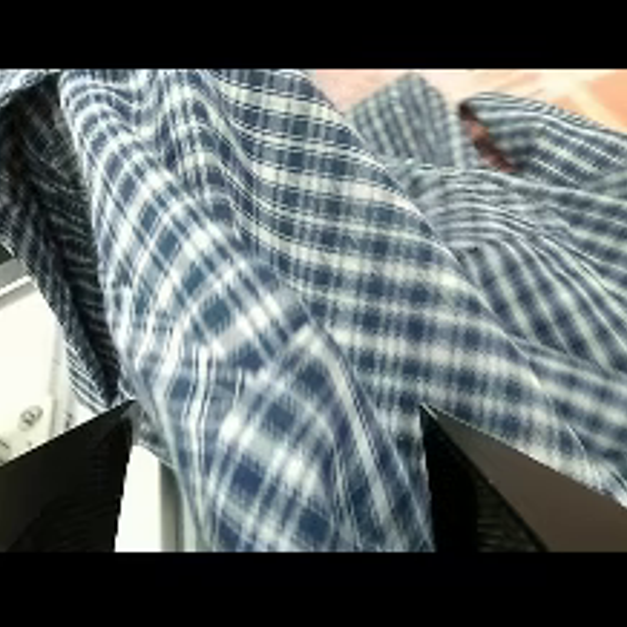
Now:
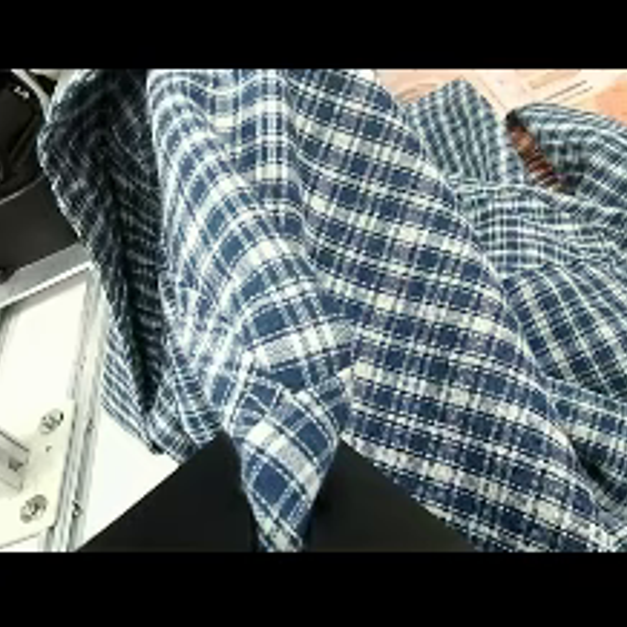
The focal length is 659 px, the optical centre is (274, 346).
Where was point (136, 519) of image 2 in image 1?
on the gripper
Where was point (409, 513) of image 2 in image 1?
on the gripper
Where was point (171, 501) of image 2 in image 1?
on the gripper
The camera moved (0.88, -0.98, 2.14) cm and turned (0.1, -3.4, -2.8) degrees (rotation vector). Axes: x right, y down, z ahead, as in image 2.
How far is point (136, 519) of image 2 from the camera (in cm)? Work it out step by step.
Same point in image 1: it moves with the camera, so can't triangulate
Depth by eye ≈ 10.2 cm
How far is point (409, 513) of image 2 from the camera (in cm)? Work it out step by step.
Same point in image 1: it moves with the camera, so can't triangulate
Depth by eye ≈ 9.9 cm
